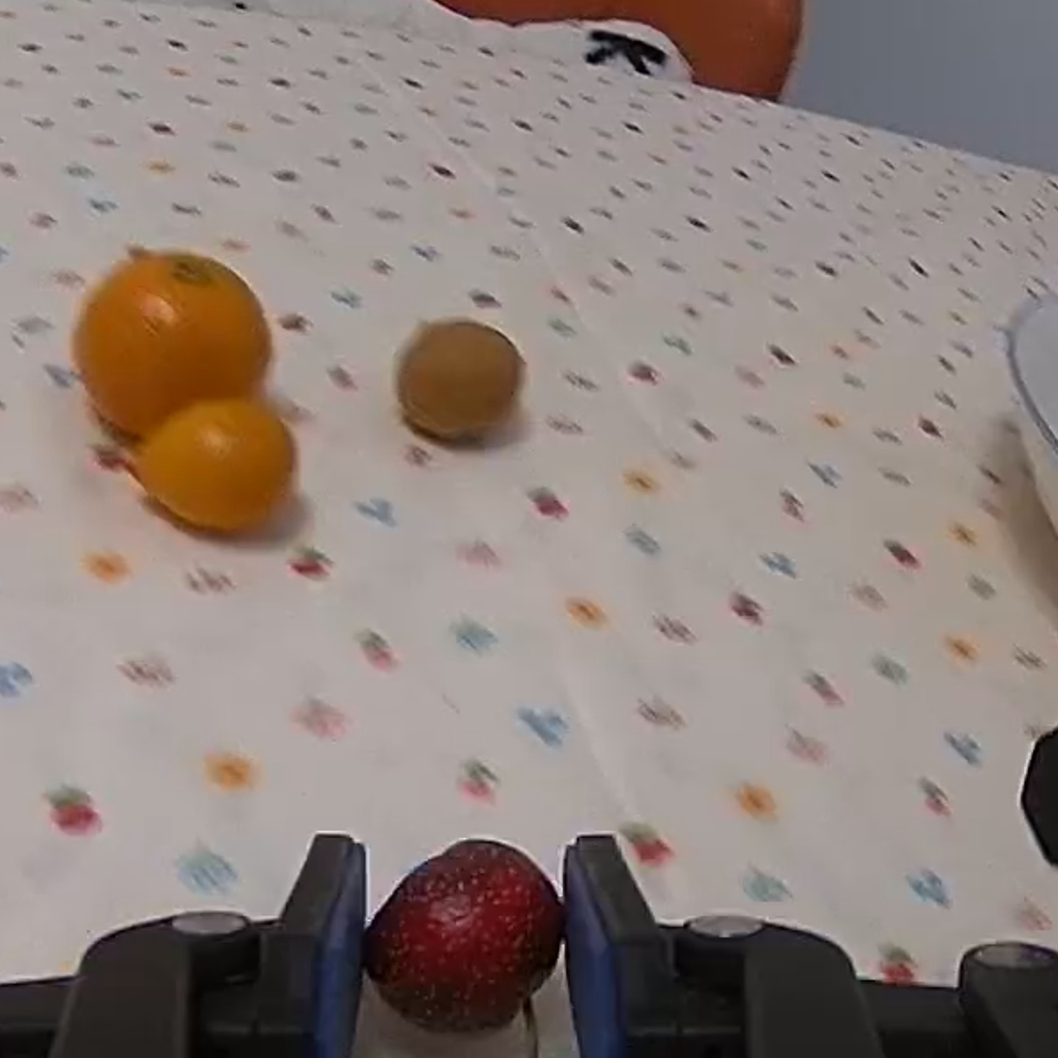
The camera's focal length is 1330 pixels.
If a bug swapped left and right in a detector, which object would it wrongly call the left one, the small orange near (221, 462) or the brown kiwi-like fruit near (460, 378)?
the brown kiwi-like fruit
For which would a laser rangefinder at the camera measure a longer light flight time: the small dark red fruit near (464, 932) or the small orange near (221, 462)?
the small orange
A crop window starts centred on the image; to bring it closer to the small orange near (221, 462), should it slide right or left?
left
